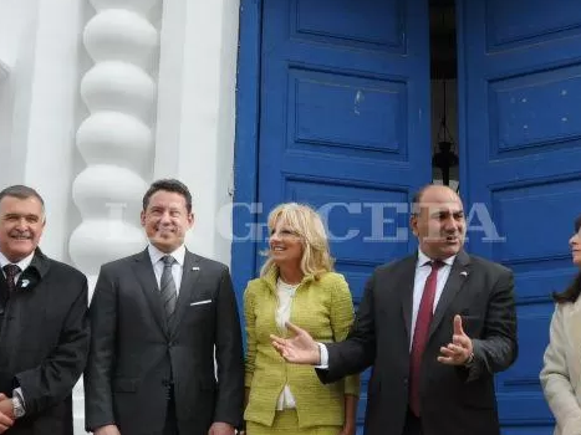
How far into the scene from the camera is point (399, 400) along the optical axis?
3.16 meters

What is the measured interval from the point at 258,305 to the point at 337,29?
2.39 m

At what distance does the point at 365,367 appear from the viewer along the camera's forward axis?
3316mm

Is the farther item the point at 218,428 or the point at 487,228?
the point at 487,228

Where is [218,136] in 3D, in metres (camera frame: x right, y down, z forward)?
(-0.34, -0.39, 4.72)

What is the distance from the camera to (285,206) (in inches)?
132

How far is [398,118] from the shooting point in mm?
5300

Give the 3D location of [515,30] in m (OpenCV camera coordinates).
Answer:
(1.21, -1.01, 5.30)

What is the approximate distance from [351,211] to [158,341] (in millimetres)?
2092

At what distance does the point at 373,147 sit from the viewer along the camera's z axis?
5203 millimetres

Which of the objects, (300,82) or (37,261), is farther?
(300,82)

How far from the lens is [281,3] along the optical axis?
5290 mm

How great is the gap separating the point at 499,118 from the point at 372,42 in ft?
2.62

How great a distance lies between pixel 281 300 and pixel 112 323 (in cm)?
57

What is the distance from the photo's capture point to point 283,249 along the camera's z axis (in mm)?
3321

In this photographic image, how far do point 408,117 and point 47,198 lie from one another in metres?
1.94

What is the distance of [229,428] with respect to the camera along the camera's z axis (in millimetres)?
3159

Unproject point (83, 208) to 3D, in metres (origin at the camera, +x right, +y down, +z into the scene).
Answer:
(-0.96, -0.04, 4.59)

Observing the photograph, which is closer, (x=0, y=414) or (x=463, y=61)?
(x=0, y=414)

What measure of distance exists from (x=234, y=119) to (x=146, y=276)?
187cm

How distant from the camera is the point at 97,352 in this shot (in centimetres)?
316
